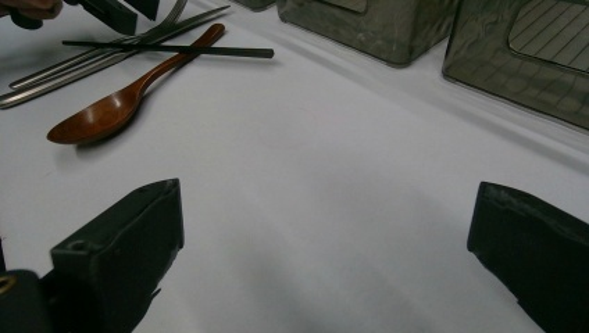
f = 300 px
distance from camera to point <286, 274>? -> 5.3 inches
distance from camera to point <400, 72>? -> 8.6 inches
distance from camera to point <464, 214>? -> 5.5 inches
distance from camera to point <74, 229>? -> 6.5 inches
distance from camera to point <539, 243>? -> 2.6 inches
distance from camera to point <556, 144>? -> 6.2 inches
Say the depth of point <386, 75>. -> 8.6 inches
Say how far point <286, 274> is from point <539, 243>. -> 3.7 inches
